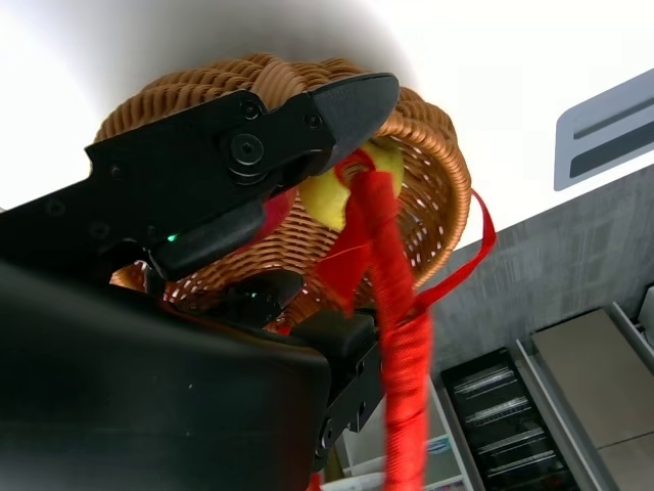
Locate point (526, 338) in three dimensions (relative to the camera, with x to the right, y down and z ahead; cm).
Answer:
(119.0, 54.2, 242.2)

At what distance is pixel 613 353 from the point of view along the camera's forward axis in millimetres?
2166

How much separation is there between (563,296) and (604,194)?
0.775 metres

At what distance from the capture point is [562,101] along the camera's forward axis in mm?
268

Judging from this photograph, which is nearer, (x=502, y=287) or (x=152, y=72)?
(x=152, y=72)

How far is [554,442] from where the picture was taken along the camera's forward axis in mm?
2246

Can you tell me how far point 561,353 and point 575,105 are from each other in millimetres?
2422

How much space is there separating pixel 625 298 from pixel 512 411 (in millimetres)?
920

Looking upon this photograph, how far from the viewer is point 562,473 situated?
2.203m

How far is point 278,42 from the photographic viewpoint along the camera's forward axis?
207 millimetres

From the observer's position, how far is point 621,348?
2158 millimetres

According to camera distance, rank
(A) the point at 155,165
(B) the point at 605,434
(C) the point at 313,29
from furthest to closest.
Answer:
(B) the point at 605,434 > (C) the point at 313,29 > (A) the point at 155,165

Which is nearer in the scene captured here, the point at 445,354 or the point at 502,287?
the point at 502,287

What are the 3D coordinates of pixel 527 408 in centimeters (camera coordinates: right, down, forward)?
(116.6, 94.4, 235.4)

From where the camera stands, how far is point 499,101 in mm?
258

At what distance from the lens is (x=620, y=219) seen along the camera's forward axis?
1.619m

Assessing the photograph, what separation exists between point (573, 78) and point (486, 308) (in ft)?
6.161
